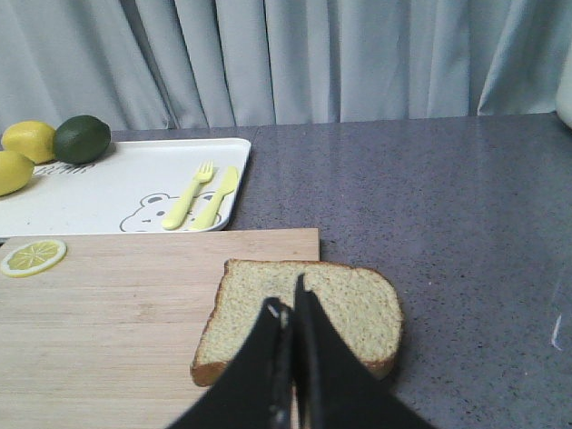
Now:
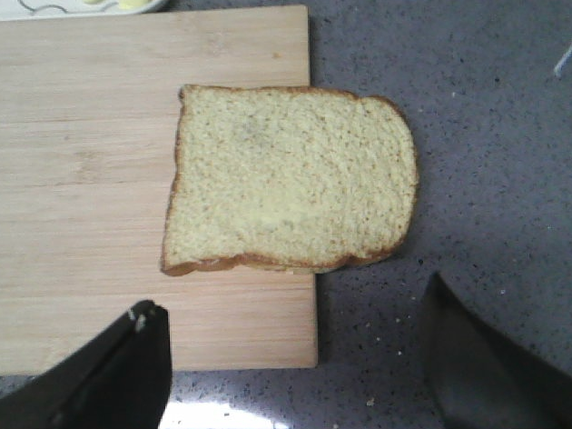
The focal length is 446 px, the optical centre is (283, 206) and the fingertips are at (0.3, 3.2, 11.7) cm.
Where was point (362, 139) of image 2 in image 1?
[357, 291]
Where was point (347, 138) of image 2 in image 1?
[346, 290]
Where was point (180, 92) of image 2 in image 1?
[225, 262]
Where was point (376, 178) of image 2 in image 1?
[369, 314]
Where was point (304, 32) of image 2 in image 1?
[316, 241]
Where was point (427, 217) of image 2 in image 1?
[419, 363]
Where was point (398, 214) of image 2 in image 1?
[388, 338]
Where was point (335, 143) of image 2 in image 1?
[337, 292]
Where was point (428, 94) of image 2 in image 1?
[410, 283]
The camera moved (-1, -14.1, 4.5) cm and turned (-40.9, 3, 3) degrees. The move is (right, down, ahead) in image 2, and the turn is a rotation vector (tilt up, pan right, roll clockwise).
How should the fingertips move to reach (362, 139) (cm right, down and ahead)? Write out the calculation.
In image 1: (357, 291)
Lens distortion: small
Without the rotation = (357, 291) rotated by (40.9, -3, -3) degrees = (336, -56)
Shift in y = -56 - 139 = -195 px
Pixels from centre = -56 - 206 = -262 px
Depth = (focal length * move down - pixels from centre * move ahead) / shift = (446 * (-14.1) - (-262) * 4.5) / (-195) = (-6288.6 - (-1179)) / (-195) = -5109.6 / (-195) = 26.2 cm
Right of the camera = (x - centre x) * depth / focal length = (362 - 283) * 26.2 / 446 = 4.6 cm
Down from the camera = (y - centre y) * depth / focal length = (139 - 206) * 26.2 / 446 = -3.9 cm
From the fingertips = (right, down, depth) - fingertips = (4.6, -3.9, 26.2) - (0.3, 3.2, 11.7) = (4.3, -7.1, 14.5) cm
Is that point where the fingertips would close? no
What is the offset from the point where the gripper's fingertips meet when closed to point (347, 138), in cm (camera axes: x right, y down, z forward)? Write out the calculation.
In image 1: (346, 290)
Lens distortion: small
Without the rotation = (346, 290) rotated by (40.9, -3, -3) degrees = (324, -57)
Shift in y = -57 - 138 = -195 px
Pixels from centre = -57 - 206 = -263 px
Depth = (focal length * move down - pixels from centre * move ahead) / shift = (446 * (-14.1) - (-263) * 4.5) / (-195) = (-6288.6 - (-1183.5)) / (-195) = -5105.1 / (-195) = 26.2 cm
Right of the camera = (x - centre x) * depth / focal length = (347 - 283) * 26.2 / 446 = 3.8 cm
Down from the camera = (y - centre y) * depth / focal length = (138 - 206) * 26.2 / 446 = -4.0 cm
From the fingertips = (right, down, depth) - fingertips = (3.8, -4.0, 26.2) - (0.3, 3.2, 11.7) = (3.5, -7.2, 14.5) cm
Is that point where the fingertips would close? no
